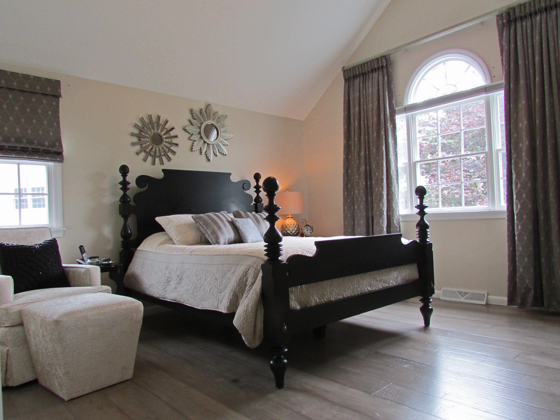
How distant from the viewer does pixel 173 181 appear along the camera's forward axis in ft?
13.2

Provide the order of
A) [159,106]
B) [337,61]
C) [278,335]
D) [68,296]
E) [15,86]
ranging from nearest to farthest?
[278,335]
[68,296]
[15,86]
[159,106]
[337,61]

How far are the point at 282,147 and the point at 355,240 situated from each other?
2.97 m

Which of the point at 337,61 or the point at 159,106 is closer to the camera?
the point at 159,106

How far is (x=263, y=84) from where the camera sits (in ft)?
15.4

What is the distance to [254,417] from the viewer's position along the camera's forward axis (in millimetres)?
1769

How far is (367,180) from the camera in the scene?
4570 mm

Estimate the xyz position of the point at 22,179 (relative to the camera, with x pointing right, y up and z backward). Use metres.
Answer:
(-2.17, 0.26, -3.28)

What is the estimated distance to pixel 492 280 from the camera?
3.78 m

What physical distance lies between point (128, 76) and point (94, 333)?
8.51 feet

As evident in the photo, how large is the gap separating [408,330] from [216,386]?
161 cm

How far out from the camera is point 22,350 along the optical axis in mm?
2221

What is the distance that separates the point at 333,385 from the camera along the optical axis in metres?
2.06

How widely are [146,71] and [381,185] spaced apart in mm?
2724

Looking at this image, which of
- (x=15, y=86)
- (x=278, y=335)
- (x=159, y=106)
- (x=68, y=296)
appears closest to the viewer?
(x=278, y=335)

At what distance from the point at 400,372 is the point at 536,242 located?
2060 millimetres

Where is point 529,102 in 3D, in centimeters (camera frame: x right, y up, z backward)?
(220, 95, -343)

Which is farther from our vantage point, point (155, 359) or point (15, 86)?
point (15, 86)

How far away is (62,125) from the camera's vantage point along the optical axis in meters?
3.41

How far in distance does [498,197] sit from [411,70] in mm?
1689

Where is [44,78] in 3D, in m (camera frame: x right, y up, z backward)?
(-1.99, 1.11, -3.29)

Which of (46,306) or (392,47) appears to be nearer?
(46,306)

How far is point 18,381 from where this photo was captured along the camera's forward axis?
7.18 feet
